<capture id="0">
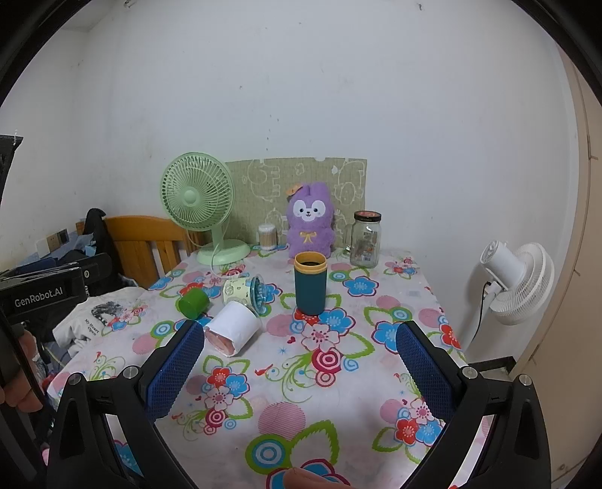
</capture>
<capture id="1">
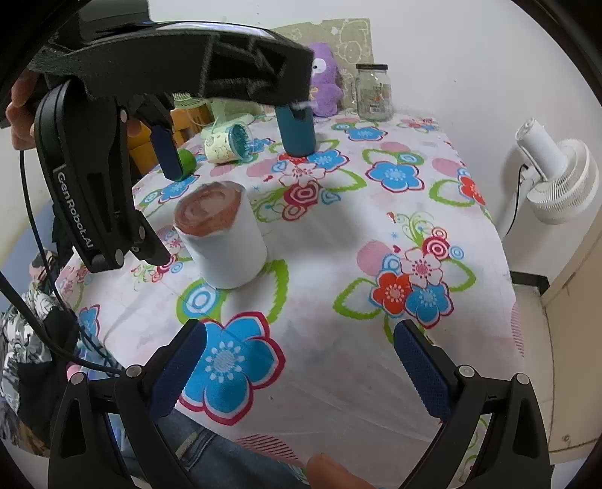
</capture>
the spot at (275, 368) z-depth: 148 millimetres
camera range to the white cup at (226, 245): 163 millimetres
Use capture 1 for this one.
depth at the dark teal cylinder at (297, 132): 323 millimetres
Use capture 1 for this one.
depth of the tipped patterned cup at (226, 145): 345 millimetres
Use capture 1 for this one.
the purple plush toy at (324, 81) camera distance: 448 millimetres
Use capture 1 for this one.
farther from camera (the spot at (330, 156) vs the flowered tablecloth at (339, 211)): the spot at (330, 156)
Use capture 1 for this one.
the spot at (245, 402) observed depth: 133 millimetres
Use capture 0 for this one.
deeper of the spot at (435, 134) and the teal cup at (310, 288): the spot at (435, 134)
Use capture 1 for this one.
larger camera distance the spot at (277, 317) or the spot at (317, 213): the spot at (317, 213)
